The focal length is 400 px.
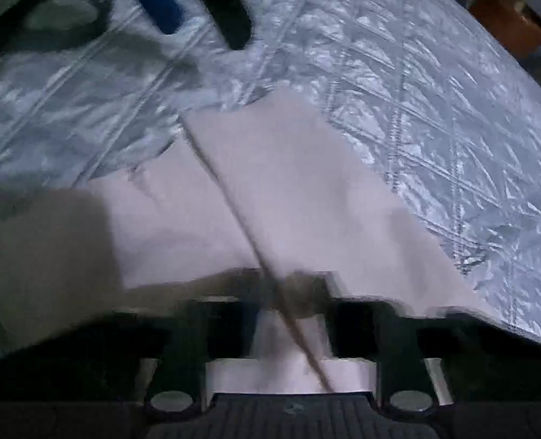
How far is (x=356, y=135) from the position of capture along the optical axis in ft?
0.836

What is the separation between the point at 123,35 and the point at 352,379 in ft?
0.803

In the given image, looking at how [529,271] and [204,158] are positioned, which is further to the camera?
[529,271]

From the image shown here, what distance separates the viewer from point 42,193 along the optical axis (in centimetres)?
17.0

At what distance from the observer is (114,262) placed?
0.541 feet

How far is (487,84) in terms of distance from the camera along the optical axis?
0.367m

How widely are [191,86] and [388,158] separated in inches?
5.22

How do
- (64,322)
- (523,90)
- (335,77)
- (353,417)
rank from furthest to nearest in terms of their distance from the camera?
1. (523,90)
2. (335,77)
3. (64,322)
4. (353,417)

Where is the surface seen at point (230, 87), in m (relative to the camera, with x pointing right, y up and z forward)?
(-0.026, 0.082, 0.243)

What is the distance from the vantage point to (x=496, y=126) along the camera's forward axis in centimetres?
32.6

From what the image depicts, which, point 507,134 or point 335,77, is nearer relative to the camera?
point 335,77

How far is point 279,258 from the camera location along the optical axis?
189mm

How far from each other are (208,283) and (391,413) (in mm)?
126

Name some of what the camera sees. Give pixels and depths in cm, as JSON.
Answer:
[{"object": "pink garment", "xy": [283, 177], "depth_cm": 21.6}]

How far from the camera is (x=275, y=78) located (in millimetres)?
261

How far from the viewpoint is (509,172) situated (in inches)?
11.54

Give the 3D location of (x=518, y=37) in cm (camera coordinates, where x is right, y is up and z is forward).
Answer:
(60.7, 43.9, 78.7)

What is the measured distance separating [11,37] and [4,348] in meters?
0.196
